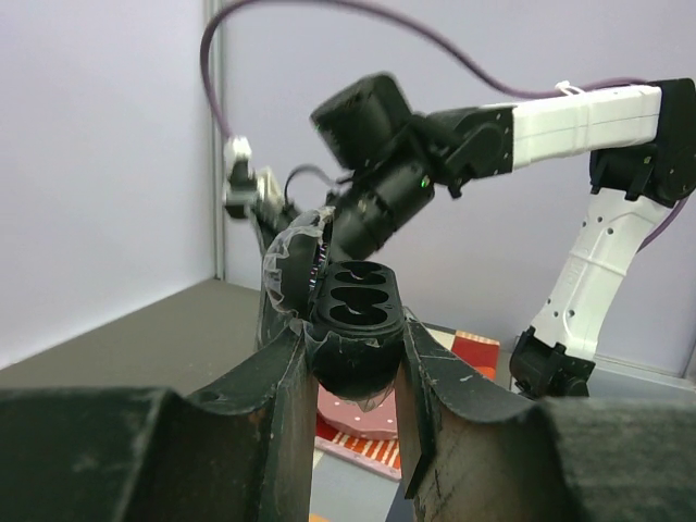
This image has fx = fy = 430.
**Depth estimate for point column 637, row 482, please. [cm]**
~2.9 centimeters

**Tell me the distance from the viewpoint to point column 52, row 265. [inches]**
~27.6 inches

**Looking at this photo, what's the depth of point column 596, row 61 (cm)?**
~68.4 centimeters

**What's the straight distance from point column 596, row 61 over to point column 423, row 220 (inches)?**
~15.5 inches

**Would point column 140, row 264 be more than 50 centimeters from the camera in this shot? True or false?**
True

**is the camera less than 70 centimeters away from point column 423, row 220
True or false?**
False

